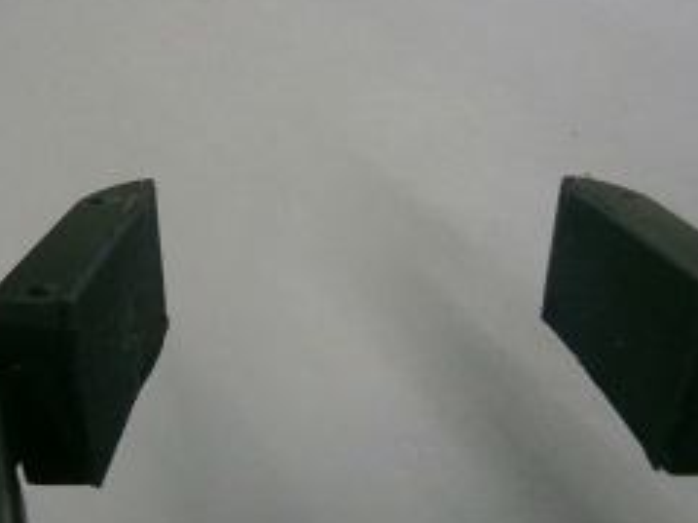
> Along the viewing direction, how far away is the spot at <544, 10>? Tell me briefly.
0.182 m from the camera.
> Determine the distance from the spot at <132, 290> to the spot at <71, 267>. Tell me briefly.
Around 0.015 m.
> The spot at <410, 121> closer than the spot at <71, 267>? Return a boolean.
false
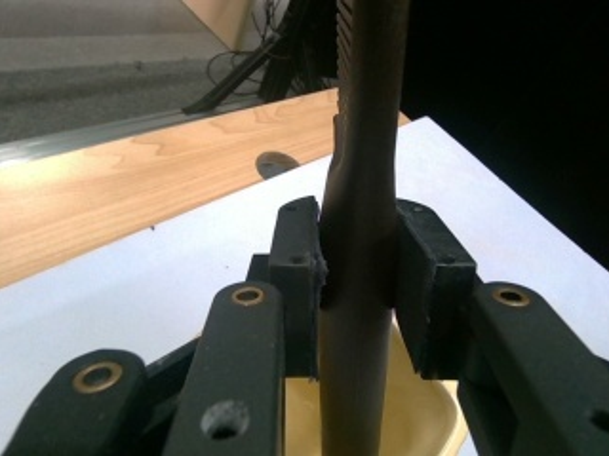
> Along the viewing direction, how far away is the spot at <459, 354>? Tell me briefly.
0.079 m from the camera.
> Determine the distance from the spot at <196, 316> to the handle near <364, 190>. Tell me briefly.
Around 0.194 m.
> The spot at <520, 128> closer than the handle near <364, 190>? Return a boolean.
false
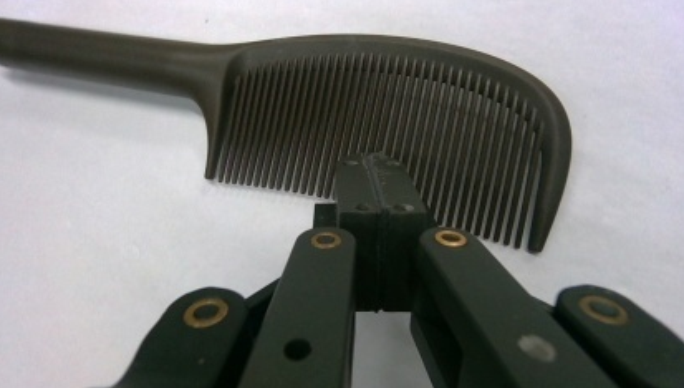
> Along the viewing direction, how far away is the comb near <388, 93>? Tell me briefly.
0.105 m from the camera.
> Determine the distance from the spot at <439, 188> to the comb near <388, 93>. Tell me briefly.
Around 0.031 m.
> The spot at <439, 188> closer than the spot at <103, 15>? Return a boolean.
true
